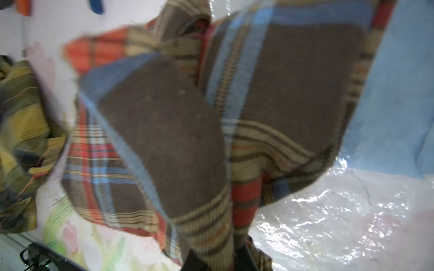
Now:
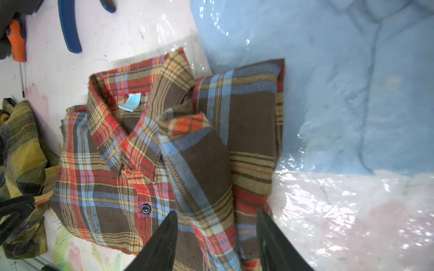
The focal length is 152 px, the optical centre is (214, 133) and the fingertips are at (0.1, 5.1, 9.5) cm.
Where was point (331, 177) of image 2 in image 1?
[377, 177]
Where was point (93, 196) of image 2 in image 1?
[107, 172]
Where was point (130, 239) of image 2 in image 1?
[146, 218]
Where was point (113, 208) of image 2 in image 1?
[129, 185]
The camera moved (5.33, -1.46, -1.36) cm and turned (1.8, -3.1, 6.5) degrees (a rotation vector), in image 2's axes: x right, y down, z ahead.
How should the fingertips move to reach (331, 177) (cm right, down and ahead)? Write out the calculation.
Match in image 1: (377, 177)
Lens distortion: small
Corrected for the turn = (377, 177) rotated by (-1.8, 3.1, -6.5) degrees = (402, 165)
Shift in x = 402 - 331 = 71 px
Pixels from centre = 402 - 214 = 188 px
Depth = (focal length × move right - pixels from centre × move ahead) / shift = (152 × 5.33 - 188 × (-1.36)) / 71 = (810.16 - (-255.68)) / 71 = 1065.84 / 71 = 15.0 cm
Right of the camera ≈ 11.5 cm
Down from the camera ≈ 4.1 cm
Offset = (right, down, depth) - fingertips = (11.5, 4.1, 15.0) - (0.1, 5.1, 9.5) = (11.4, -1.0, 5.5) cm
Would closing now pinch that exact spot? no
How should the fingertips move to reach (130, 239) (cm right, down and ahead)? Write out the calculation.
Match in image 1: (146, 218)
Lens distortion: small
Corrected for the turn = (146, 218) rotated by (-1.8, 3.1, -6.5) degrees = (165, 229)
Shift in x = 165 - 130 = 35 px
Pixels from centre = 165 - 214 = -49 px
Depth = (focal length × move right - pixels from centre × move ahead) / shift = (152 × 5.33 - (-49) × (-1.36)) / 35 = (810.16 - 66.64) / 35 = 743.52 / 35 = 21.2 cm
Right of the camera ≈ -11.8 cm
Down from the camera ≈ 13.9 cm
Offset = (right, down, depth) - fingertips = (-11.8, 13.9, 21.2) - (0.1, 5.1, 9.5) = (-11.9, 8.8, 11.7) cm
Would closing now pinch that exact spot? no
